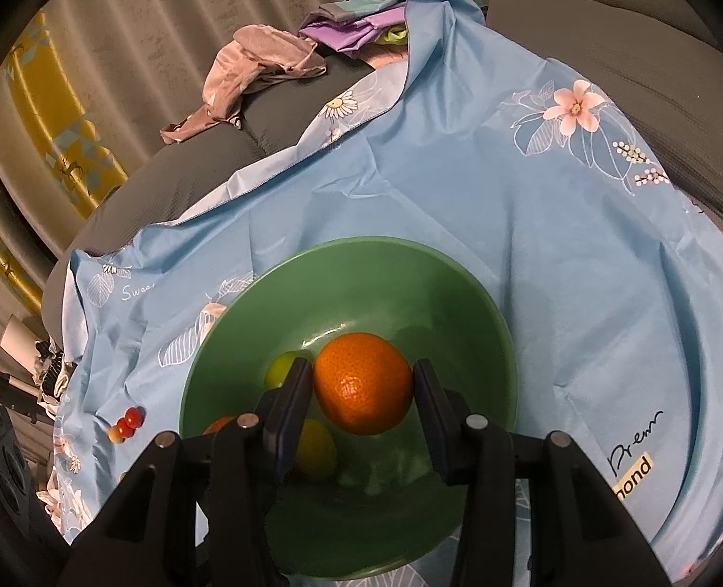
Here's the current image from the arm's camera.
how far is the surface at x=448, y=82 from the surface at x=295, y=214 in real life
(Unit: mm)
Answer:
About 366mm apart.
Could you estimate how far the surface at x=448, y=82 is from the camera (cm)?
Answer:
About 40.1cm.
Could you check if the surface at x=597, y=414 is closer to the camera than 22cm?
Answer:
Yep
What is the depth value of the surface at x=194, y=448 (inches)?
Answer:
2.6in, roughly.
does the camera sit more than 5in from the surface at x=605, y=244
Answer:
Yep
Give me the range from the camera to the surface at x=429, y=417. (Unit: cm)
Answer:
Its depth is about 8.4cm.
